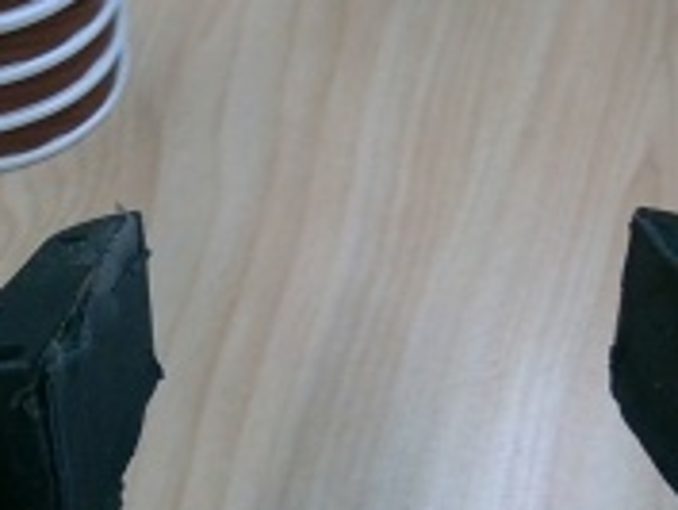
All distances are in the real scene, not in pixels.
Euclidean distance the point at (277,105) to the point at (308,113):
1 cm
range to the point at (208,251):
21 cm
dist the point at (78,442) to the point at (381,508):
11 cm
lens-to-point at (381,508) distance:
17 cm
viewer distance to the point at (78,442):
8 cm
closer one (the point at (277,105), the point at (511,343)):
The point at (511,343)
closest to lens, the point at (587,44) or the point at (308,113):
The point at (308,113)
